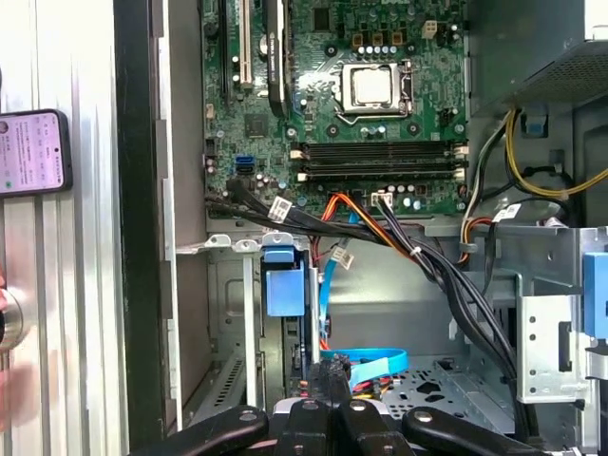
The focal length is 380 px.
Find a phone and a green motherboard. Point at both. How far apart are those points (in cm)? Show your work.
Phone: pixel (34, 137), depth ≈ 35.7 cm
Green motherboard: pixel (334, 95), depth ≈ 34.9 cm
Difference in the image plane ≈ 29.0 cm
Depth difference = 35.7 - 34.9 = 0.8 cm
Straight-line distance = √(difference in the image plane² + depth difference²) = √(29.0² + 0.8²) = 29.0 cm
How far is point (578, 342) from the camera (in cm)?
20.9
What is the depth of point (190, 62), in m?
0.323
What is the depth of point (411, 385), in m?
0.330
